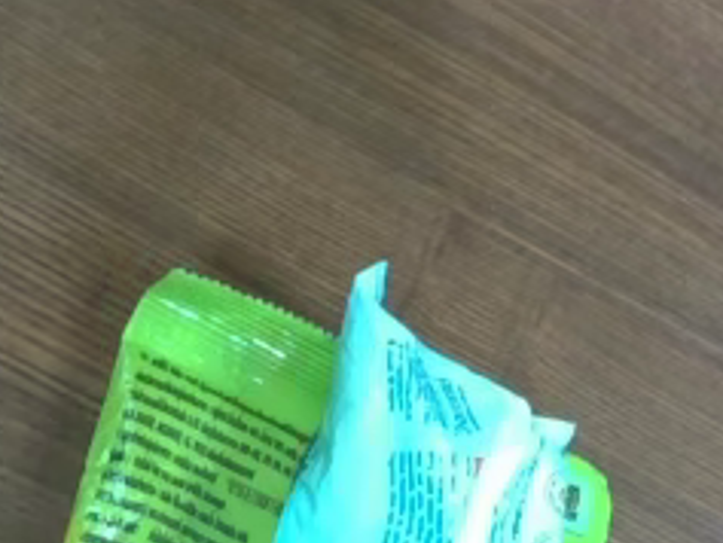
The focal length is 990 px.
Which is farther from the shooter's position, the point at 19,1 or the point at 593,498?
the point at 593,498

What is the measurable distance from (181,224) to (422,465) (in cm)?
9.1

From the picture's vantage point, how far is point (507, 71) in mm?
314

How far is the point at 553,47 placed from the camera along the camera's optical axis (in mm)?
323

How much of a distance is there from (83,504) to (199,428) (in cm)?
3.2

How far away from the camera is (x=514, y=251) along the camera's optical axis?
0.298 metres

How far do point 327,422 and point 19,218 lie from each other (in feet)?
0.301

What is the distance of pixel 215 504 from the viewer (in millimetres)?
218

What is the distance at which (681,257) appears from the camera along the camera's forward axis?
323 millimetres

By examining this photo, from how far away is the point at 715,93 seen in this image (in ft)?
1.136

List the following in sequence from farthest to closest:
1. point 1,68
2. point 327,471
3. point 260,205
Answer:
point 260,205 → point 1,68 → point 327,471

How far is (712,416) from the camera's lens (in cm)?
31.2

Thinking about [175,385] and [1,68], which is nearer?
[175,385]

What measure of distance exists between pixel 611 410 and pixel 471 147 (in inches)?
3.38

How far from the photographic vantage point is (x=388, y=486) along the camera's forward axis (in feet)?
0.689

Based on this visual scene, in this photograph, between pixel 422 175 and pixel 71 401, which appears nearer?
pixel 71 401

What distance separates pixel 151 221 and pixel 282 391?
0.190 feet

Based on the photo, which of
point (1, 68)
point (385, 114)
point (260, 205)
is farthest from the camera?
point (385, 114)

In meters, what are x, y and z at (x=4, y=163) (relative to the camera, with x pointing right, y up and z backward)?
(-0.089, 0.027, -0.240)

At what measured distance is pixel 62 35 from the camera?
0.256 m

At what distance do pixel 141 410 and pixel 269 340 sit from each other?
0.035 meters

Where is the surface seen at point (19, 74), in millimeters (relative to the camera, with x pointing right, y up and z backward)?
(-87, 50, -248)

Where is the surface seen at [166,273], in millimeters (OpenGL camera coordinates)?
(-50, 0, -250)
